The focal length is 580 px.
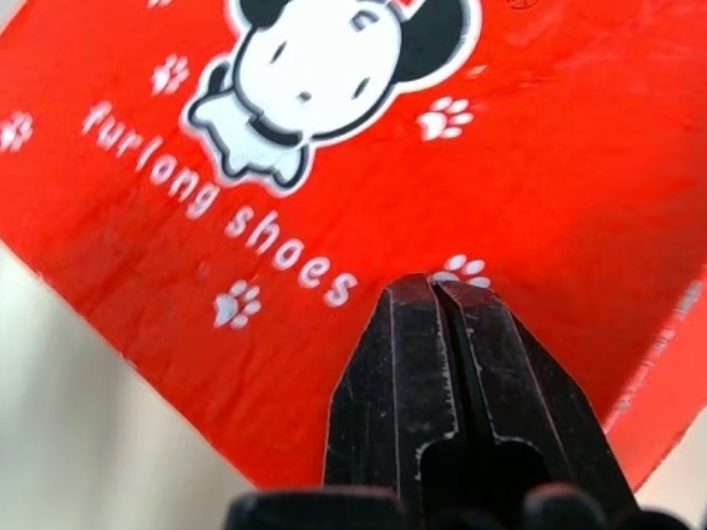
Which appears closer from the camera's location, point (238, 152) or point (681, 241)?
point (681, 241)

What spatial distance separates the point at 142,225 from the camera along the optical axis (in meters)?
0.138

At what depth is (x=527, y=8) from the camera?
11.9 centimetres

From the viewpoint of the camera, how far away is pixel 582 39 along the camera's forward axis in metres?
0.109

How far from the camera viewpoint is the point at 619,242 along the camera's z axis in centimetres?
9.7

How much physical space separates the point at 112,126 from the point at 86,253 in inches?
1.36

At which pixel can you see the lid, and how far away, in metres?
[533, 158], 0.108 metres

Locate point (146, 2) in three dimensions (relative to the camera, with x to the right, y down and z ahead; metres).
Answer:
(-0.056, -0.071, 0.162)

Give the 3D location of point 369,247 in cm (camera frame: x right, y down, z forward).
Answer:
(0.3, -0.3, 11.5)

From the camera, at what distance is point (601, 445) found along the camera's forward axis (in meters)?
0.061

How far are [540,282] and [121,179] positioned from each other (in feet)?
0.335

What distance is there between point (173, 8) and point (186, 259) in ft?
0.239

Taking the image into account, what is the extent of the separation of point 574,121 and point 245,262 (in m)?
0.071

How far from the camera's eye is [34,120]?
0.162 meters

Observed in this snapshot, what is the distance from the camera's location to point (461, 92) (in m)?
0.117

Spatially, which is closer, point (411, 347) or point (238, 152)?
point (411, 347)

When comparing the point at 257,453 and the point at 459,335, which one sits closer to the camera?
the point at 459,335

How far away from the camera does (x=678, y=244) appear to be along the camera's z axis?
0.094 m
